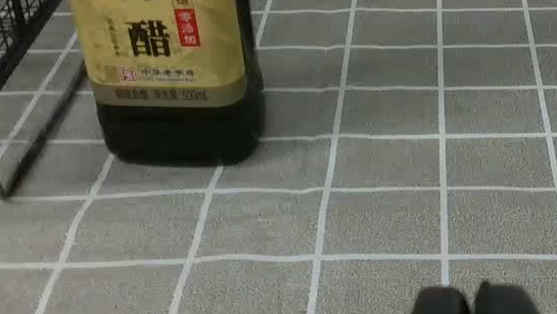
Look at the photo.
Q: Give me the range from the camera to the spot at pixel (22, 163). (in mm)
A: 446 mm
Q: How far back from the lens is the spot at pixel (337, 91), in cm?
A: 46.4 cm
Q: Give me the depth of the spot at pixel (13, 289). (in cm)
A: 38.0 cm
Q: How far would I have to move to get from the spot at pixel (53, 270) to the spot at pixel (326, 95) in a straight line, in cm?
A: 15.3 cm
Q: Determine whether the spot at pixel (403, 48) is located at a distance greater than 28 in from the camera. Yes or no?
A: No
